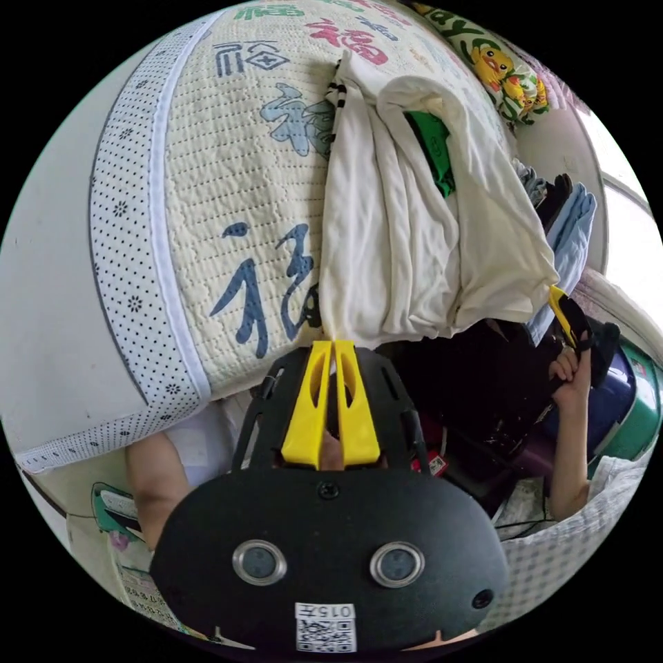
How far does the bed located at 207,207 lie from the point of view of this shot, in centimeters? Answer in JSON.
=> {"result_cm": 7.9}
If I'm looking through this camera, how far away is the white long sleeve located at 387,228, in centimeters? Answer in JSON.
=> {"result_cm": 14.7}
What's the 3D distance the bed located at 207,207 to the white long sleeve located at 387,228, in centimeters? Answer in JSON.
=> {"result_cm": 13.6}
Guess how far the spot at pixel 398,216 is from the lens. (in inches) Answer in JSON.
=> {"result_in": 5.5}
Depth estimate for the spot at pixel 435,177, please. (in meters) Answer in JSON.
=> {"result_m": 0.148}
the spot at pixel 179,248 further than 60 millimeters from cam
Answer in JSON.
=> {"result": true}
